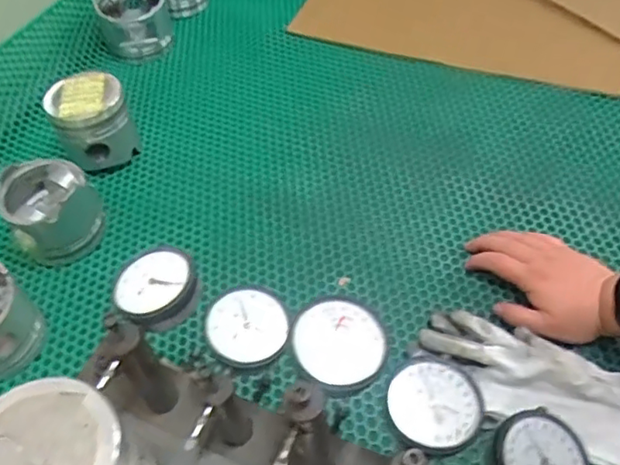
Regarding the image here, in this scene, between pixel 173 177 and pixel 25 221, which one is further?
pixel 173 177

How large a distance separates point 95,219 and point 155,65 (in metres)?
0.403

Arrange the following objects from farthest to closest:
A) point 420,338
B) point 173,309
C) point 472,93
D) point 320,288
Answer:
point 472,93, point 320,288, point 420,338, point 173,309

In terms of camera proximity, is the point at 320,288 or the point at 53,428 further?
the point at 320,288

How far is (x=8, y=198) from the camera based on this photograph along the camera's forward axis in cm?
65.9

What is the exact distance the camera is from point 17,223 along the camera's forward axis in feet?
2.049

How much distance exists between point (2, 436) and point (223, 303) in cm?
14.4

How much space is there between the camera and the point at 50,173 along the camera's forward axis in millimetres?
676

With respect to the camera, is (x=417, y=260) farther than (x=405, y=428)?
Yes

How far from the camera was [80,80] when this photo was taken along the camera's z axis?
2.479 feet

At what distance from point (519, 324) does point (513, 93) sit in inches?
19.31

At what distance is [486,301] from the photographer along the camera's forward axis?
0.645 m

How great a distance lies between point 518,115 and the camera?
90.7 cm

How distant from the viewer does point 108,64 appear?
996mm

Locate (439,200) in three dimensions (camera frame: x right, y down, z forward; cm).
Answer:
(16.5, -4.1, 75.9)

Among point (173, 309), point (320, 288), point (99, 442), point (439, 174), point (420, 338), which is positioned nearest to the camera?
point (99, 442)

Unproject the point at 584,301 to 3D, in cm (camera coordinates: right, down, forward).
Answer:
(26.7, 6.7, 58.5)

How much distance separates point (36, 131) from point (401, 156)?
47.9cm

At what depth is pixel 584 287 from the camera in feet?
1.934

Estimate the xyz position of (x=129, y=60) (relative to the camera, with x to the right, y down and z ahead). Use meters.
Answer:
(-0.306, -0.293, 0.995)

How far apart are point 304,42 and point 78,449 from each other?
2.973ft

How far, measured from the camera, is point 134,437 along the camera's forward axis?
40.5cm

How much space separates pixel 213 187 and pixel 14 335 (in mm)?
310
